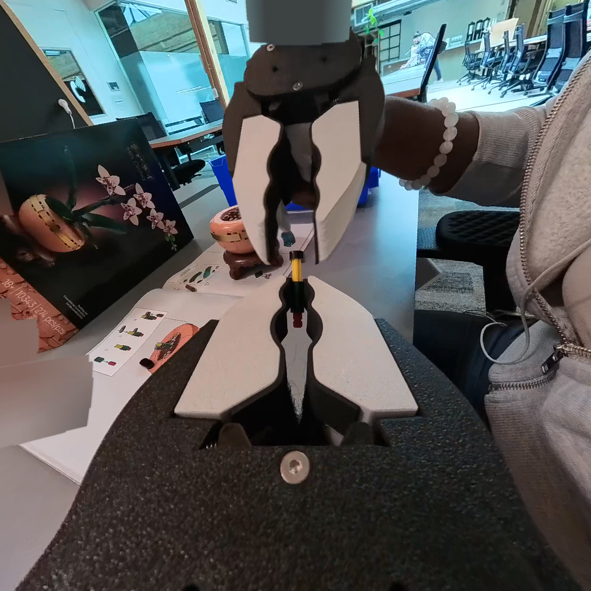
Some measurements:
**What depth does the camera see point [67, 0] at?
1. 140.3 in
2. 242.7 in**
1

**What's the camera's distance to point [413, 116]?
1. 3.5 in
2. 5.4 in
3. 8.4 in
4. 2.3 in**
3

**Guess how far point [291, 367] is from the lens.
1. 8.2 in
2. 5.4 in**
1

